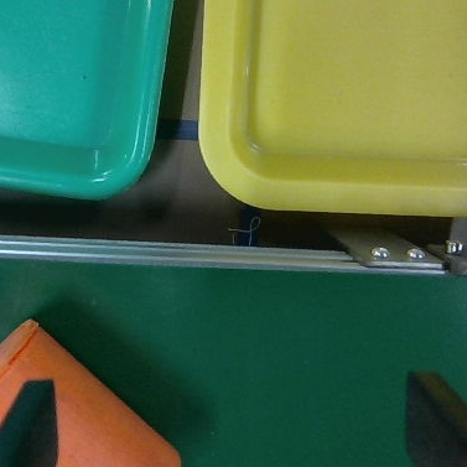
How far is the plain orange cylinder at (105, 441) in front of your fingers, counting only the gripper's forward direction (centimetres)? 4.2
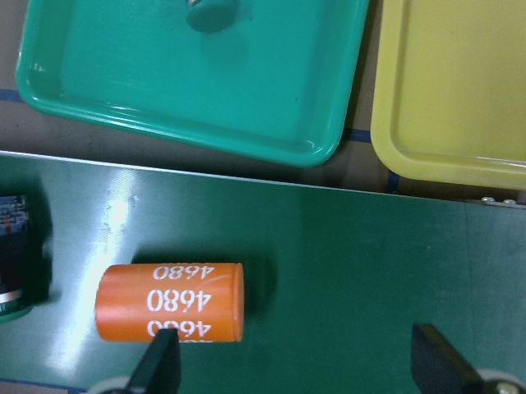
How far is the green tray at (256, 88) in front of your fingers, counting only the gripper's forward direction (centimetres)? 16.3
